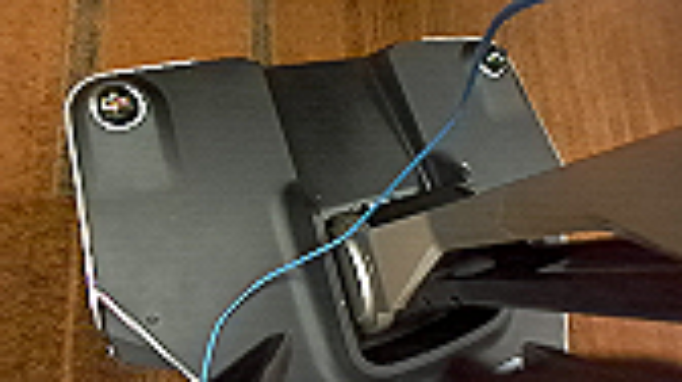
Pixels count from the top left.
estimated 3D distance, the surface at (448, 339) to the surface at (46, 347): 24.0in
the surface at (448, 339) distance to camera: 15.9in
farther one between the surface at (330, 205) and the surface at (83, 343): The surface at (83, 343)
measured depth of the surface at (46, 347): 22.7in
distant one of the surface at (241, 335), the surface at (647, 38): The surface at (647, 38)
